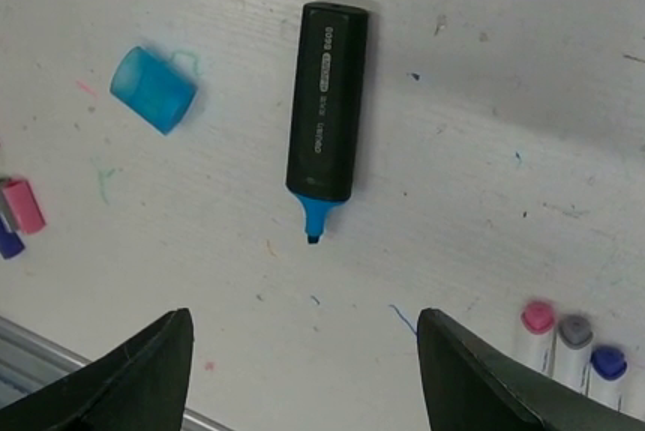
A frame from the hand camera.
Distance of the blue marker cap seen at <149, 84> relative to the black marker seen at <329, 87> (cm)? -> Around 8.2 cm.
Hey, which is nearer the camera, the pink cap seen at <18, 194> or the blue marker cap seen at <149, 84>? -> The blue marker cap.
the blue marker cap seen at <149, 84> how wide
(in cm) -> Around 3.3 cm.
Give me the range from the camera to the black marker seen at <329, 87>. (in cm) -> Around 21.5 cm.
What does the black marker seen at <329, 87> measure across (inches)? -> Around 1.0 in.
